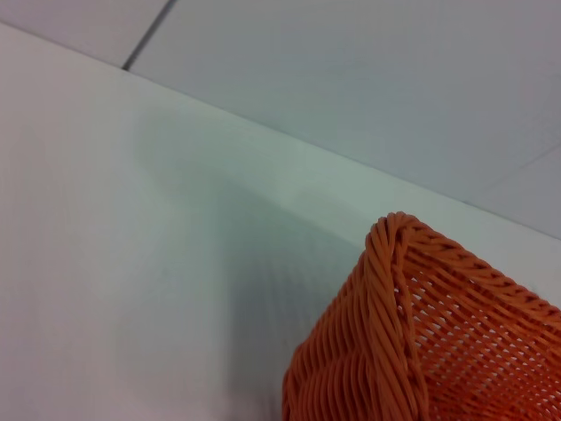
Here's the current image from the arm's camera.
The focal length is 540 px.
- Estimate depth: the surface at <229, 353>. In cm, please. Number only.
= 28.7
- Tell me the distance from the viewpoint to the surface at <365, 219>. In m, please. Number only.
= 0.445
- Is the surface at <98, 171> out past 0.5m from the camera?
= no
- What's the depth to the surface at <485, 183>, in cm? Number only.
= 54.3
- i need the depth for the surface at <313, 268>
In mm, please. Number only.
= 370
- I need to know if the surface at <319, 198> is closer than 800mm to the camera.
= yes
